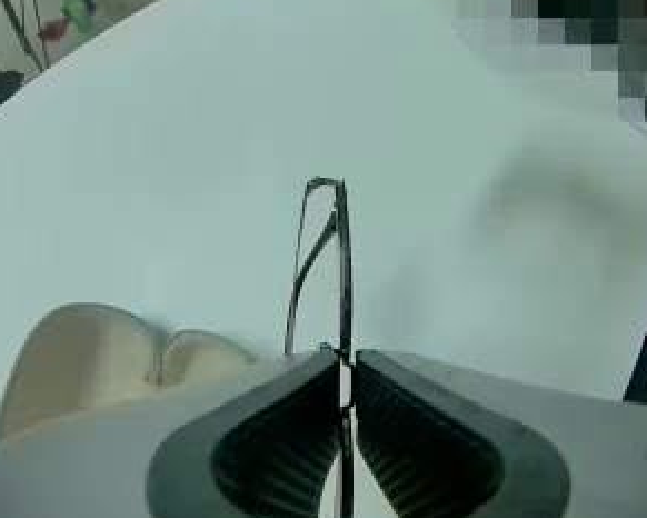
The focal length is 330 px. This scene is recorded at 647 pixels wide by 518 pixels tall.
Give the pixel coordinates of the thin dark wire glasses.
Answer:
(345, 263)

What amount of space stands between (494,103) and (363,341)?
0.834ft

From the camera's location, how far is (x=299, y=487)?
0.305ft

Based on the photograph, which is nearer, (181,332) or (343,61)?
(181,332)

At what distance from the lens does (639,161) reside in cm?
28.2

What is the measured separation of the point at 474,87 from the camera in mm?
283

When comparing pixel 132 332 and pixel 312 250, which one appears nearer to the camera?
pixel 132 332

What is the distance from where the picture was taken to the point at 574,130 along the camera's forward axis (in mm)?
282

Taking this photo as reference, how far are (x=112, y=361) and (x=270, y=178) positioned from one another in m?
0.161

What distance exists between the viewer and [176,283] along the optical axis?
22.0 centimetres

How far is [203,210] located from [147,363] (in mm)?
108

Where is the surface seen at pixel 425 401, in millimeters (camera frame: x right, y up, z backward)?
(23, -34, -76)

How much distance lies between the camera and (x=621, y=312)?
9.32 inches

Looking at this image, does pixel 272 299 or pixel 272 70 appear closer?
pixel 272 299

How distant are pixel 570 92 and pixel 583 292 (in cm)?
23.4

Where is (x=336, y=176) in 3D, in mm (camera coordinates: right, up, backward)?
(10, 62, -247)

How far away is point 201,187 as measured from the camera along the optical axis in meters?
0.237

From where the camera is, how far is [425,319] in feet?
0.743
